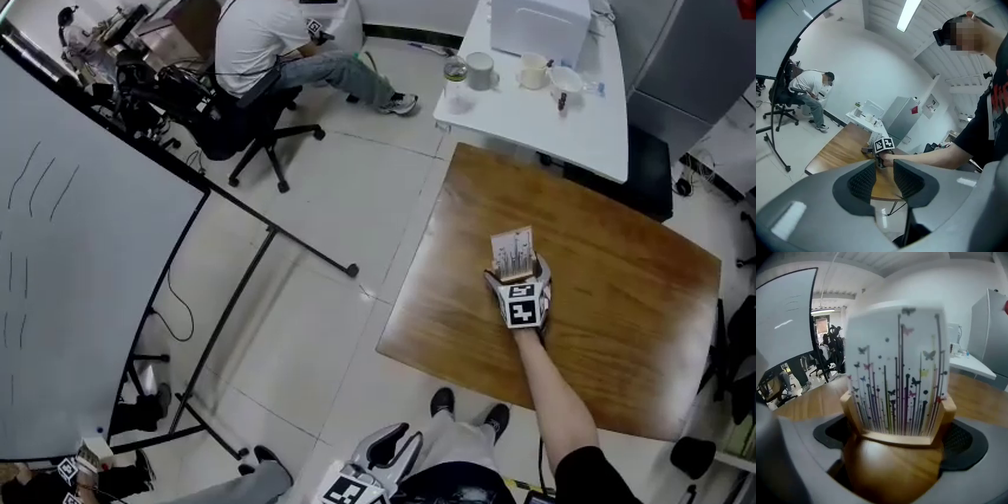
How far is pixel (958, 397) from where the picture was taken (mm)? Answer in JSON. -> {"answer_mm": 119}
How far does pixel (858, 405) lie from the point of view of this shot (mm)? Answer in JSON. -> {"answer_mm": 101}
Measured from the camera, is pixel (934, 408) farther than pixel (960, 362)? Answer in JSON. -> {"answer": false}
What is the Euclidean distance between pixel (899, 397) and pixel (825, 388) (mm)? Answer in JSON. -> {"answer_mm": 246}
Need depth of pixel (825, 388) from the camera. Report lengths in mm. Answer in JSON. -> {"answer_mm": 221}
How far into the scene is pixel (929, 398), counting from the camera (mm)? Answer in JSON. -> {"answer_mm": 72}
